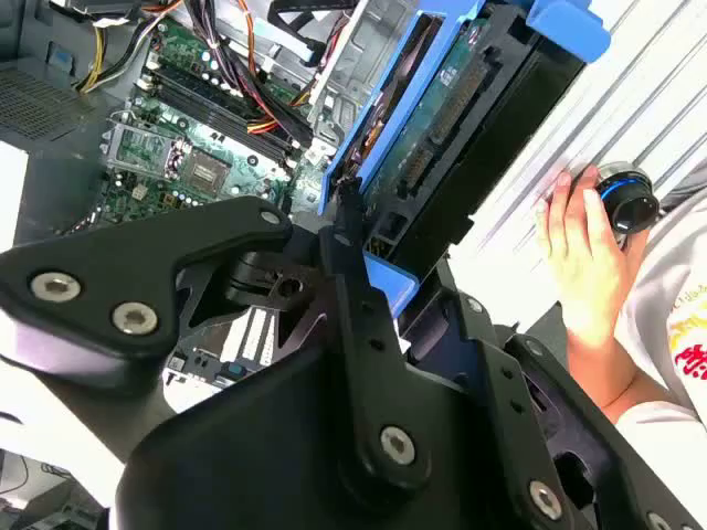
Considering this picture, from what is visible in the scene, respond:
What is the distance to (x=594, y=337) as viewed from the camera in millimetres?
520

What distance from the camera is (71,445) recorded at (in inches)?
2.46

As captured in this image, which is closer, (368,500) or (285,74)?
(368,500)

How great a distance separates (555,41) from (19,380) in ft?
0.37

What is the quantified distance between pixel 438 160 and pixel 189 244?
0.06 metres

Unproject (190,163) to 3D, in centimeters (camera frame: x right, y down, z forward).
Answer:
(-16.5, -10.2, 44.9)

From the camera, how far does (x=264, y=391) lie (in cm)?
6.9

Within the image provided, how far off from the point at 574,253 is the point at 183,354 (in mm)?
415

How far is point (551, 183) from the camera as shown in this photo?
0.48m

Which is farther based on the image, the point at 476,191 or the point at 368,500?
the point at 476,191

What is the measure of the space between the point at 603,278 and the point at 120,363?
49.8 cm

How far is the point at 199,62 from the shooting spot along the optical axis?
1.300 feet

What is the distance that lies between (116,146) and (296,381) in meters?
0.43

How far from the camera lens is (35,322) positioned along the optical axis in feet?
0.19

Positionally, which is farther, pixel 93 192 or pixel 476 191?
pixel 93 192

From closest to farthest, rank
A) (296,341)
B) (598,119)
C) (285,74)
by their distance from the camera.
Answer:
1. (296,341)
2. (285,74)
3. (598,119)

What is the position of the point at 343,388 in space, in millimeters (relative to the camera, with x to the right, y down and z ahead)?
(-1, 20, 71)

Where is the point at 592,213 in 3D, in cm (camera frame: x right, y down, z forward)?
(23.6, -4.8, 42.5)

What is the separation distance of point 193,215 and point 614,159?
0.49m

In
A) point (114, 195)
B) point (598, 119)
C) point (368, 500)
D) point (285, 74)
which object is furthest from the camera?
point (114, 195)

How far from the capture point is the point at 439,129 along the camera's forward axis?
0.11m

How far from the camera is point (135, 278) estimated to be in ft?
0.24

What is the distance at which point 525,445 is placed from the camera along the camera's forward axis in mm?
74
